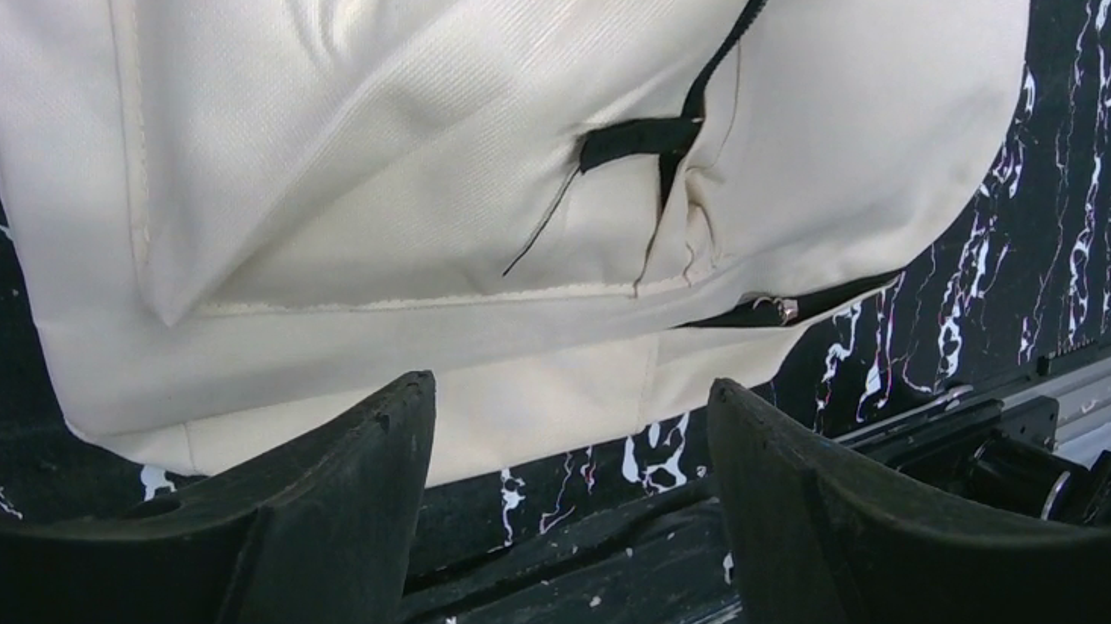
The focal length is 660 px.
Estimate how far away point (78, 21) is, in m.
0.151
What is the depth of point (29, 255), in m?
0.159
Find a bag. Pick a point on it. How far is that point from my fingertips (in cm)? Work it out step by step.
Where the fingertips would meet: at (567, 392), depth ≈ 14.9 cm
Bag: at (488, 164), depth ≈ 16.2 cm
Forward = object depth - fingertip depth = 16.2 - 14.9 = 1.3 cm
Right of the fingertips ≈ -2.0 cm
Down from the fingertips ≈ -5.5 cm
Distance = √(forward² + right² + down²) = √(1.3² + (-2.0)² + (-5.5)²) = 6.0 cm
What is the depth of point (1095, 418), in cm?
56.7
